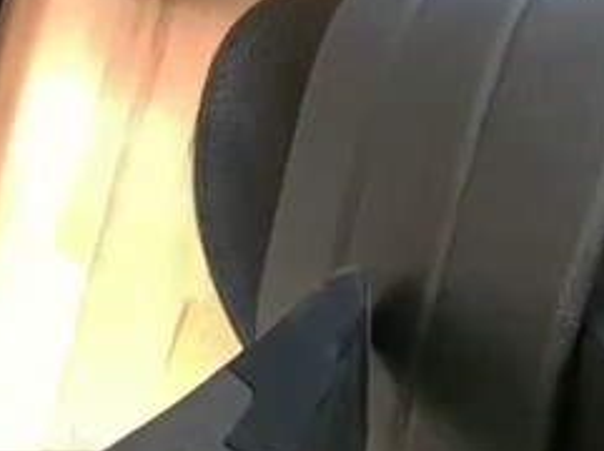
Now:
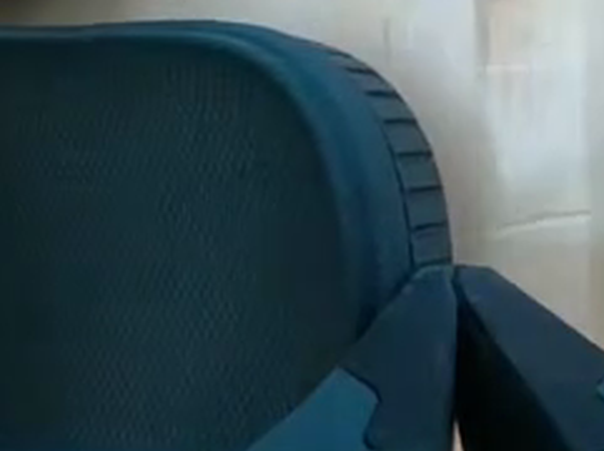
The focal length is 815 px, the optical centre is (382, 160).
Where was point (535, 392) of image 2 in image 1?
on the gripper
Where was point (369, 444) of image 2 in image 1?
on the gripper
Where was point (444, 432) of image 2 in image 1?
on the gripper
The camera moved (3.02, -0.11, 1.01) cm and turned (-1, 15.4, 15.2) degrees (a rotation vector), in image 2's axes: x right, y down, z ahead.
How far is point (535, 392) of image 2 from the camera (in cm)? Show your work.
In image 1: it moves with the camera, so can't triangulate
Depth: about 6.9 cm
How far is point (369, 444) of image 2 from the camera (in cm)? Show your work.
In image 1: it moves with the camera, so can't triangulate
Depth: about 6.1 cm
